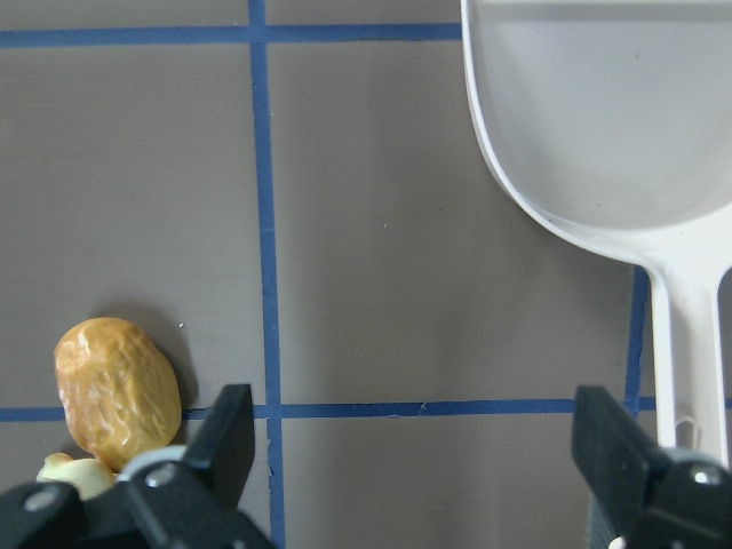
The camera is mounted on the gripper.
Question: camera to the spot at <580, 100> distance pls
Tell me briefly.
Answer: Approximately 0.322 meters.

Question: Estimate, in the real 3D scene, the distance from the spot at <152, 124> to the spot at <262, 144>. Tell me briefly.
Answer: About 0.066 meters, straight-line.

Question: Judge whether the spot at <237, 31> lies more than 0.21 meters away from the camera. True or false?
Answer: true

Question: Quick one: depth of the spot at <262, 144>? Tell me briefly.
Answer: Roughly 0.316 meters.

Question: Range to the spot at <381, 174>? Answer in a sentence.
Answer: Its depth is about 0.319 meters.

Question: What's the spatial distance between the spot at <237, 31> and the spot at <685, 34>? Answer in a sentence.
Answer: It's about 0.269 meters.

